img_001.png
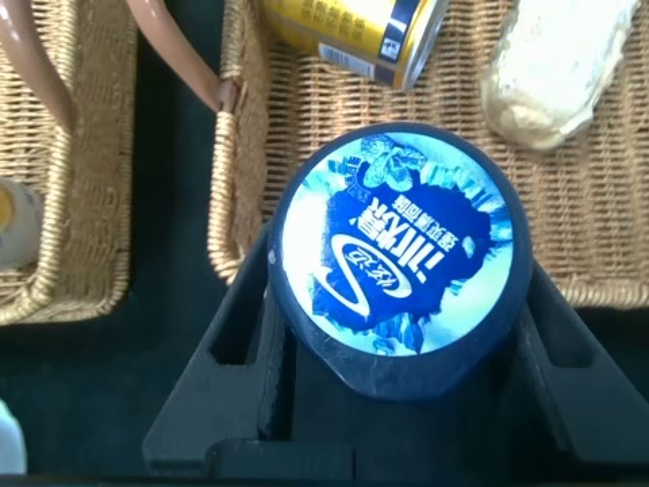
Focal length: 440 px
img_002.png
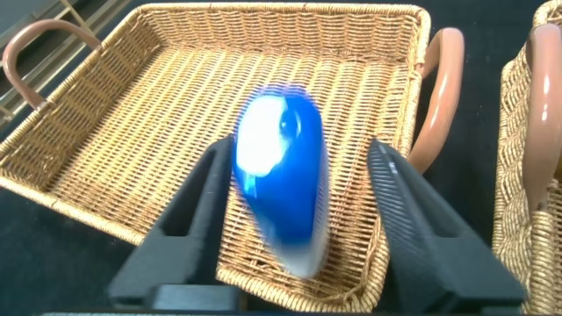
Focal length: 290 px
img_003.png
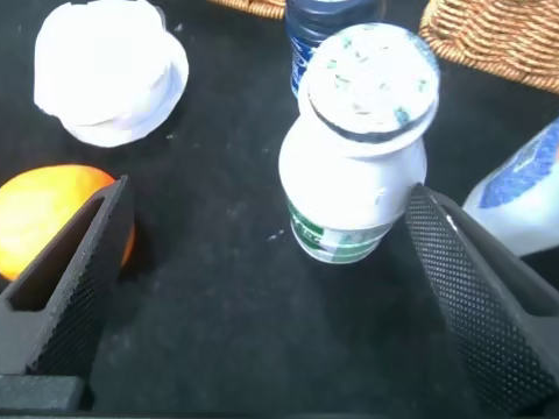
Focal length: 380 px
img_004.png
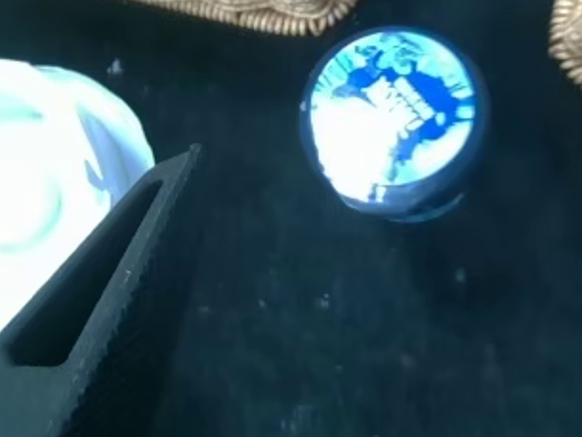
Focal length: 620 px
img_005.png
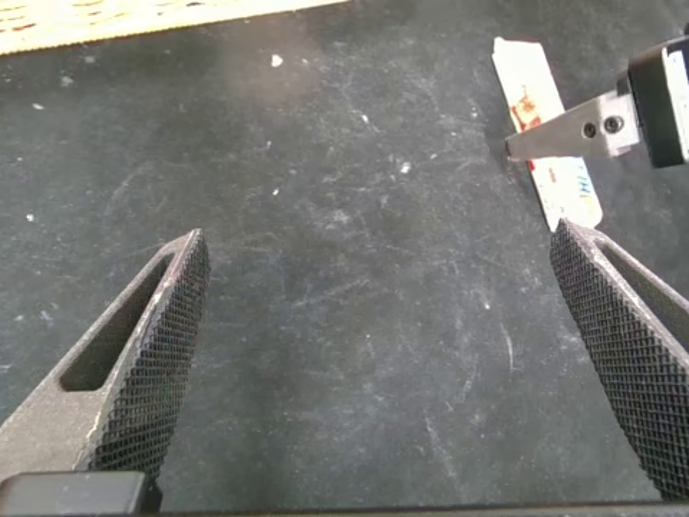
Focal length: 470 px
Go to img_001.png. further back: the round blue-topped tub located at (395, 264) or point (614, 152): point (614, 152)
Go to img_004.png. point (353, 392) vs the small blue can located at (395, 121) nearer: small blue can located at (395, 121)
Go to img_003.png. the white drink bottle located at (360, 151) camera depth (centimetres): 8.9
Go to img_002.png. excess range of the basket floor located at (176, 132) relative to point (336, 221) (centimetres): 10.2
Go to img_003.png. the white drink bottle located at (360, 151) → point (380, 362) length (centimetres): 15.0
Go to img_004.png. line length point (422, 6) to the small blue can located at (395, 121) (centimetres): 10.1
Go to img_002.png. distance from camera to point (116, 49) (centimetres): 39.6
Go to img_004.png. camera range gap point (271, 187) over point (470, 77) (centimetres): 9.7
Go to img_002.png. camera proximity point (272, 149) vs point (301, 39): point (272, 149)
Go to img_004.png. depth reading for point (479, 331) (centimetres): 21.7
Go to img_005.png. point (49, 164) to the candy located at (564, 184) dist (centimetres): 28.4
